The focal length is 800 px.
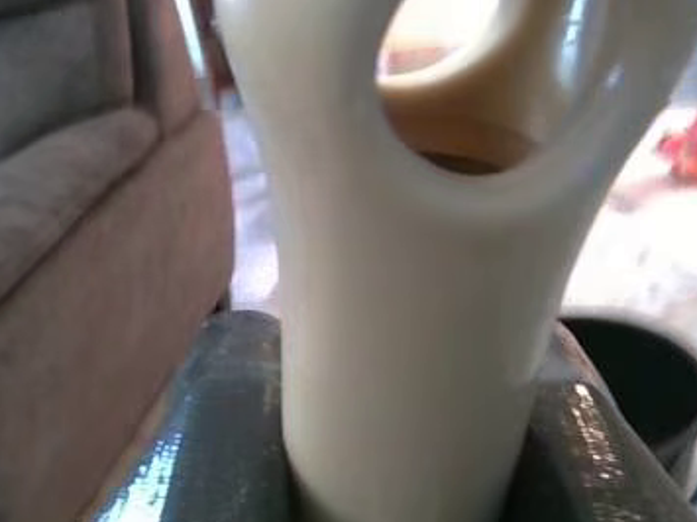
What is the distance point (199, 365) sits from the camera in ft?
0.268

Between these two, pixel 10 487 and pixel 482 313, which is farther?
pixel 10 487

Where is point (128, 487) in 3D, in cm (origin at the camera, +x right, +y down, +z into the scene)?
(-1.9, 1.9, 6.7)

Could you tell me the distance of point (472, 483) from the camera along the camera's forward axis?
0.209 feet

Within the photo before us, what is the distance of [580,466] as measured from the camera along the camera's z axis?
0.220 feet

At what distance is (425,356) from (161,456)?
24 mm

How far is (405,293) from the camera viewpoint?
56mm

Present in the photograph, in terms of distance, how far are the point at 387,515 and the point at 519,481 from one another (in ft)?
0.042

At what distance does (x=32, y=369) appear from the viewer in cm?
97.6

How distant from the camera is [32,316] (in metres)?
0.976

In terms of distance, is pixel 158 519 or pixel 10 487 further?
pixel 10 487

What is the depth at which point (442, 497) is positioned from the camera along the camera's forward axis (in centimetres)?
6.3

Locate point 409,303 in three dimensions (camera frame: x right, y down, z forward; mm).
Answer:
(4, 3, 56)

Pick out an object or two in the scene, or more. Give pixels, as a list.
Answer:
- broom [438,220]

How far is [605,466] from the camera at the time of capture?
0.220 ft

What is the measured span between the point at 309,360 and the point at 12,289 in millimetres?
977
